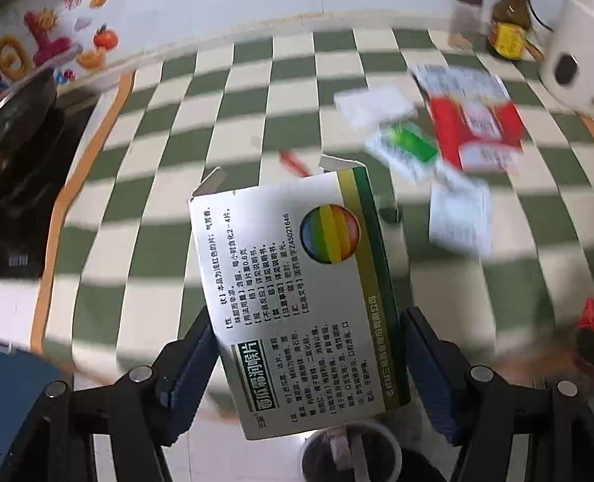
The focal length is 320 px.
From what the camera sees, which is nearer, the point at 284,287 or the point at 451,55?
the point at 284,287

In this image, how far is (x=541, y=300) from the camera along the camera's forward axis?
24.9 cm

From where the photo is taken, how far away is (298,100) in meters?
0.42

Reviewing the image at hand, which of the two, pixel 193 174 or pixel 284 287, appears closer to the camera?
pixel 284 287

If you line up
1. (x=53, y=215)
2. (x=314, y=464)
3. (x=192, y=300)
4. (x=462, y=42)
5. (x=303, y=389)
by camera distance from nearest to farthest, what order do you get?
1. (x=303, y=389)
2. (x=192, y=300)
3. (x=53, y=215)
4. (x=462, y=42)
5. (x=314, y=464)

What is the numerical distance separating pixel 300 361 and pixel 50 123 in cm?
58.5

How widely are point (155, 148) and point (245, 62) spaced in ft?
0.73

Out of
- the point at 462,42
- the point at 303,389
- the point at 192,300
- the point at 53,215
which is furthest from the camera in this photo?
the point at 462,42

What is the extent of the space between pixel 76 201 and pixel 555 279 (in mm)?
648

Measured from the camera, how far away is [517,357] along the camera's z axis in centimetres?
24.0

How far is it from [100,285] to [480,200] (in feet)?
1.50

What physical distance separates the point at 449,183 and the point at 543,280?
0.509ft

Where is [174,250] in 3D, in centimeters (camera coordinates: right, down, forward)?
(-13.9, 1.2, 34.0)

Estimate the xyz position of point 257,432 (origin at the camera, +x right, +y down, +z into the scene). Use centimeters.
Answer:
(-1.6, 7.4, 10.5)

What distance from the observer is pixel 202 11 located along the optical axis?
46.7cm

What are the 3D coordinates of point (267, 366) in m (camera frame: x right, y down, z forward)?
(-0.011, 0.046, 0.109)

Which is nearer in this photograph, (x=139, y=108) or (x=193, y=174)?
(x=193, y=174)

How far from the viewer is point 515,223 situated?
28.9 centimetres

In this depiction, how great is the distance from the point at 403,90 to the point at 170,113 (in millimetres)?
369

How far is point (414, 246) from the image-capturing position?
300mm

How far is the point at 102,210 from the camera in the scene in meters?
0.39

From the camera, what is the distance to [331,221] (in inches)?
4.62

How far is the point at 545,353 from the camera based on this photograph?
0.23m
